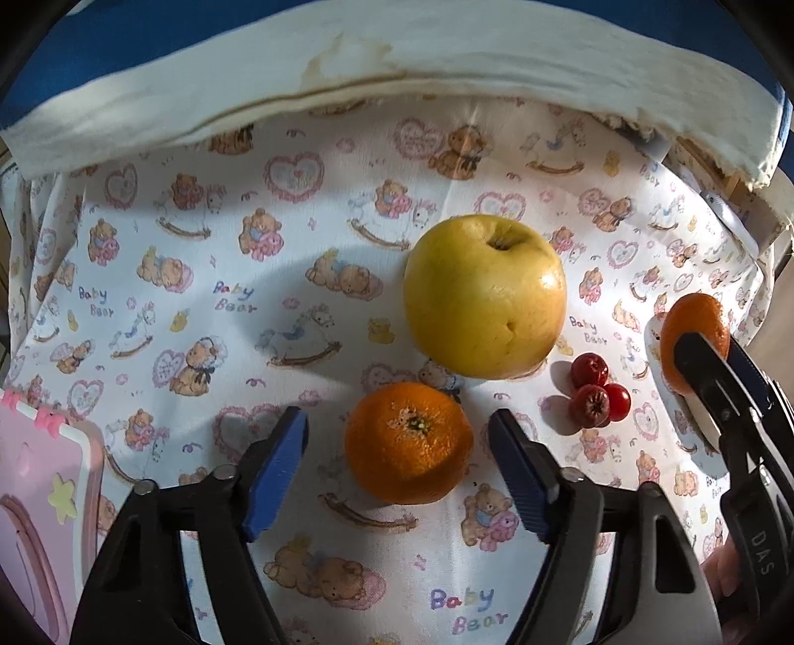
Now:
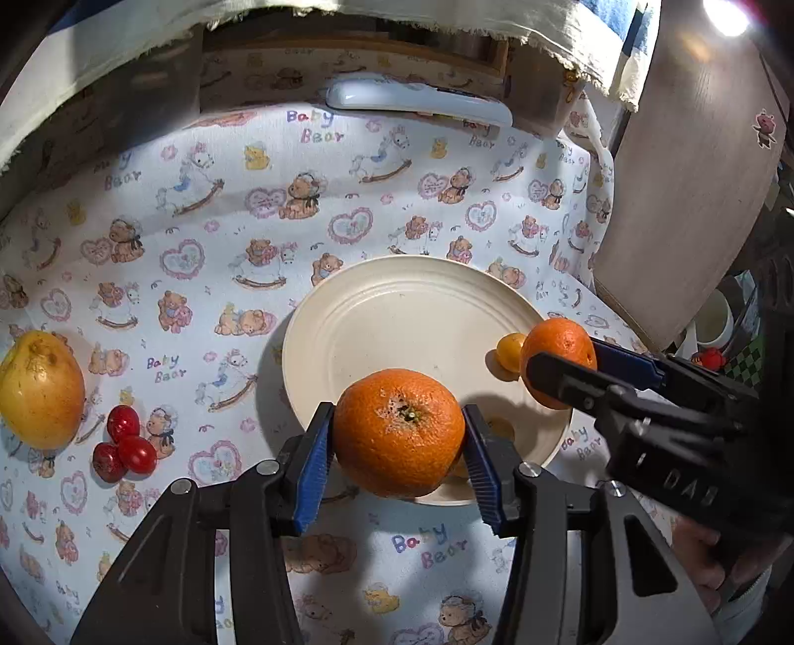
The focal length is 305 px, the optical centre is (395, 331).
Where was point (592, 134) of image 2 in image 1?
[768, 264]
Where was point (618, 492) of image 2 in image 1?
on the gripper
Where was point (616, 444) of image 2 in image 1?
on the gripper
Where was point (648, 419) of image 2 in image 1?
on the gripper
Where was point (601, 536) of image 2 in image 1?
on the gripper
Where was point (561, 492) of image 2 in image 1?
on the gripper
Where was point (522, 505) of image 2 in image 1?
on the gripper
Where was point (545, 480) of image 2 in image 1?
on the gripper
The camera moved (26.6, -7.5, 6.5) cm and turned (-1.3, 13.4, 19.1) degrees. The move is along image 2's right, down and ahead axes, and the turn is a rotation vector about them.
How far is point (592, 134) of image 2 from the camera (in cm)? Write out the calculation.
Match in image 1: (768, 264)
Lens distortion: too large to triangulate
Depth ≈ 25.0 cm
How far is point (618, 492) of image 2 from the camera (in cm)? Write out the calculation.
Match in image 1: it moves with the camera, so can't triangulate
Depth ≈ 5.6 cm
